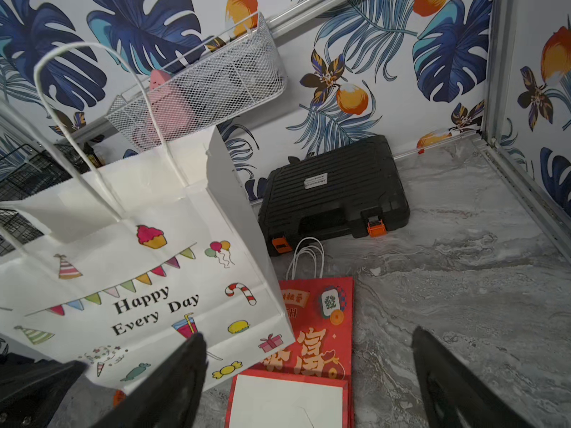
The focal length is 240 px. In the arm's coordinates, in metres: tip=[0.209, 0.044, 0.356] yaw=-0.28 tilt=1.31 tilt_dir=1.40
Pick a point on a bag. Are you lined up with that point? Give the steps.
Bag: at (105, 291)
Where the gripper would land, going straight down: below the image
Offset right in the image ~ -0.220 m
Offset up in the image ~ 0.079 m
Image right, in the arm's axes = (cos(yaw), sin(yaw)) = (cos(-0.28), sin(-0.28)) = (0.961, -0.276)
Image up, in the arm's axes = (-sin(yaw), cos(yaw)) = (0.276, 0.961)
Move = offset right * image right + offset up * image up = -0.220 * (0.961, -0.276) + 0.079 * (0.276, 0.961) = (-0.190, 0.137) m
Target = tip + move = (0.209, 0.044) + (-0.190, 0.137) = (0.019, 0.181) m
Length of the move = sqrt((-0.190)**2 + 0.137**2) = 0.234 m
Lined up (within 0.02 m)? 0.234 >= 0.02, so no
